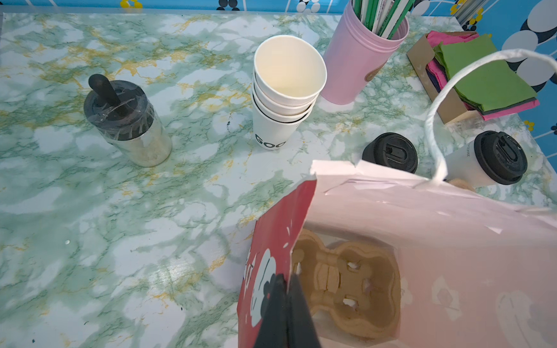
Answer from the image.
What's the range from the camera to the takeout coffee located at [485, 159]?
33.6 centimetres

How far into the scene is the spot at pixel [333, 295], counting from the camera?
29.2 centimetres

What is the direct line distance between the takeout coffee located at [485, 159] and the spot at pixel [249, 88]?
42.2 centimetres

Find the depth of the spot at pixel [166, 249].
31.1 centimetres

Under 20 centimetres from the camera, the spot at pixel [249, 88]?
no

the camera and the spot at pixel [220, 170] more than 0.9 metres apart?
no

